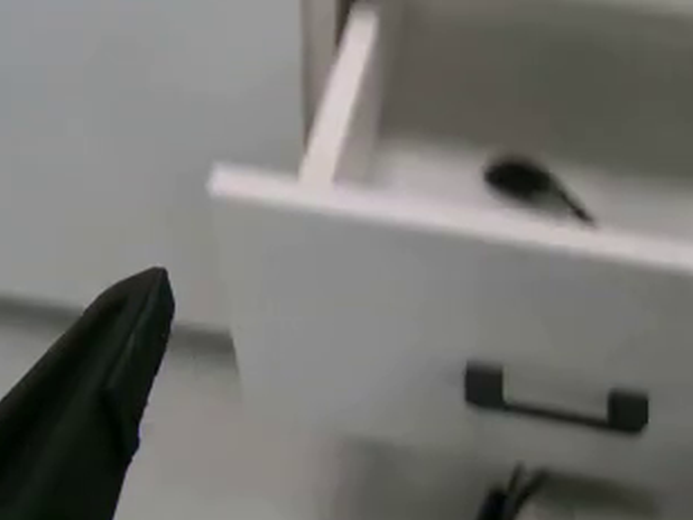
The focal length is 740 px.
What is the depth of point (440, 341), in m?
0.393
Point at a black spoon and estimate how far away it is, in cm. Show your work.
Location: (519, 178)
Edge pixels: (489, 163), (589, 213)
Size in pixels = √((589 - 489)² + (213 - 163)²) = 112 px
Actual size ≈ 8.7 cm
Distance = focal length · actual size / size in pixels = 740 · 8.7 / 112 = 57.5 cm
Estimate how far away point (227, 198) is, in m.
0.320
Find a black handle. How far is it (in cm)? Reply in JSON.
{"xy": [626, 406], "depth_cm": 41.0}
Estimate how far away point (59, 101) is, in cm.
54.1
